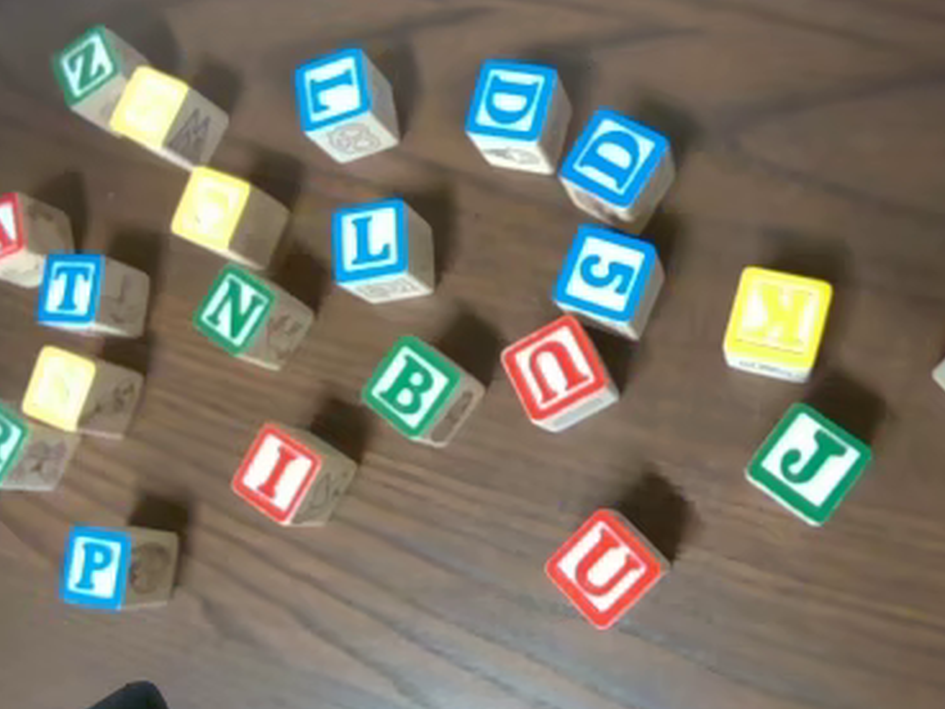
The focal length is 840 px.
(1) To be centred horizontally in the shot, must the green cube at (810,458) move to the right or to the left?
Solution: Left
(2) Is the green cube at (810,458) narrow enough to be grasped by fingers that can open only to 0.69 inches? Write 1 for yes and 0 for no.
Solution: 0
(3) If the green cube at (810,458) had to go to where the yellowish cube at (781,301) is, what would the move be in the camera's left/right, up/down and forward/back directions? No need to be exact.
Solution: Left: 0 inches / up: 2 inches / forward: 0 inches
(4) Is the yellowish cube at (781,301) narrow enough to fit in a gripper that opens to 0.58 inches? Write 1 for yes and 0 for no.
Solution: 0
